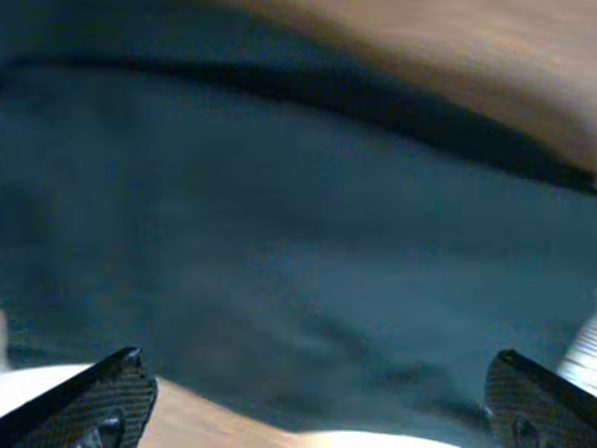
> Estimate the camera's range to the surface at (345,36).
Estimated at 15.8cm.
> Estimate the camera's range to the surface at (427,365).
Estimated at 20.2cm.
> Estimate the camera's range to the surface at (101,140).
Estimated at 18.9cm.
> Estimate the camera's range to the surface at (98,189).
Estimated at 19.9cm.
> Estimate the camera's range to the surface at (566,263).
Estimated at 17.2cm.
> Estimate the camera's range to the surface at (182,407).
Estimated at 24.4cm.
